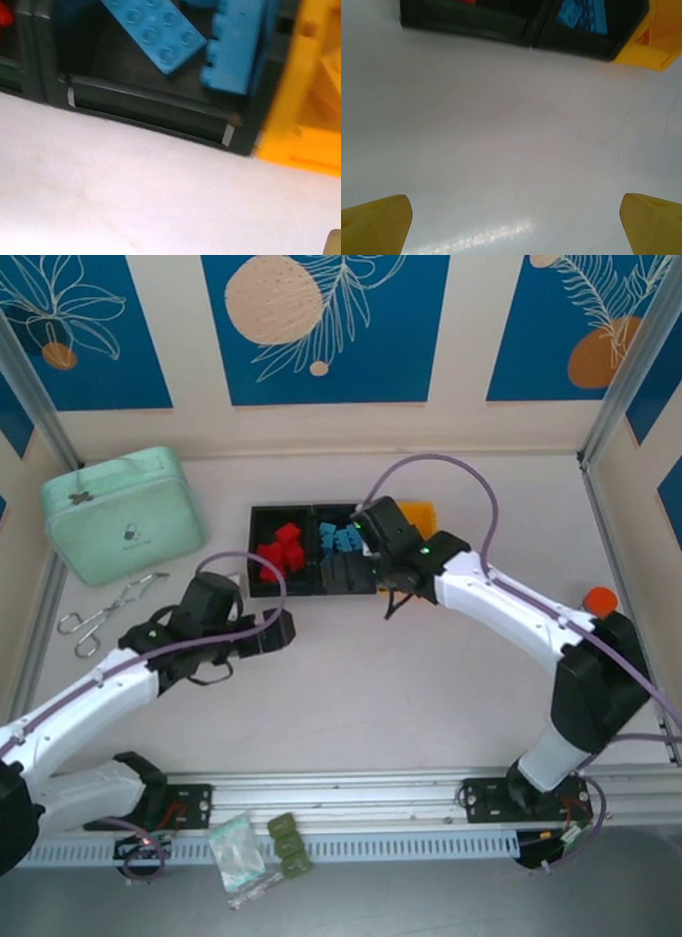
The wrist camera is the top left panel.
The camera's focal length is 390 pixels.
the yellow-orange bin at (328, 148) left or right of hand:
right
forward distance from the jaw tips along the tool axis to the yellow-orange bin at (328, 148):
0.093 meters
